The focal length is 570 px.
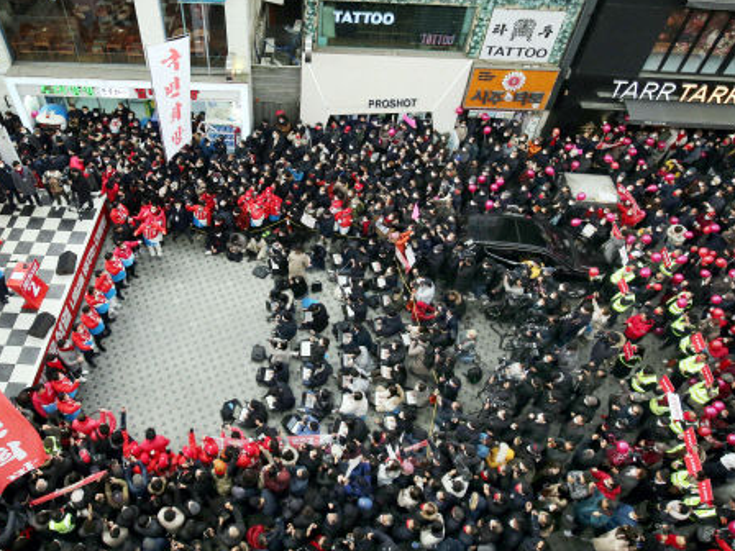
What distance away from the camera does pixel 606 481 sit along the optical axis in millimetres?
11834

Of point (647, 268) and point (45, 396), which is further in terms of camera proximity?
point (647, 268)

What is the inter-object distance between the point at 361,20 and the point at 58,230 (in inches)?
461

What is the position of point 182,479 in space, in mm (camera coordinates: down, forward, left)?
(4034, 10830, 3657)

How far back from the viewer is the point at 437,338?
14.1m

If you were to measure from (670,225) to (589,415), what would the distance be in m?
7.50

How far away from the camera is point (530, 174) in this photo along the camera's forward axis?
61.4ft

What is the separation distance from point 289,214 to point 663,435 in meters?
10.7

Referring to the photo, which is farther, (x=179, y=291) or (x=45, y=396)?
(x=179, y=291)

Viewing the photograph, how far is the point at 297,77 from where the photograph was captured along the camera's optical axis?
1962 centimetres

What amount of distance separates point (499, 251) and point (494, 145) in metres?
5.51

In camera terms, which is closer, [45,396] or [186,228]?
[45,396]

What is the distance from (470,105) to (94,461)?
16450 millimetres

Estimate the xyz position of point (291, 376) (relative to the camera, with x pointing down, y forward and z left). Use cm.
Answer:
(261, 1462, 202)

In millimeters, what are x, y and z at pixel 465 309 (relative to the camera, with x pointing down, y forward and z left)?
(940, 16345, -2608)

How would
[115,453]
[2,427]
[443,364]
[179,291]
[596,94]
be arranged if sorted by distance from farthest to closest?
[596,94]
[179,291]
[443,364]
[115,453]
[2,427]

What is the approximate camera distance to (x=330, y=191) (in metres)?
17.5

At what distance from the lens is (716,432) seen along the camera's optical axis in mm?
13550

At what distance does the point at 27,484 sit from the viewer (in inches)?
413

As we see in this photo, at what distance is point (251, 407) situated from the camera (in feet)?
40.8

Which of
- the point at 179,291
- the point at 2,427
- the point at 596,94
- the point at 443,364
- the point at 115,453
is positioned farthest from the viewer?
the point at 596,94

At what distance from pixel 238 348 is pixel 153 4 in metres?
10.8

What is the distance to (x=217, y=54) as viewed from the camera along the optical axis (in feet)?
61.1
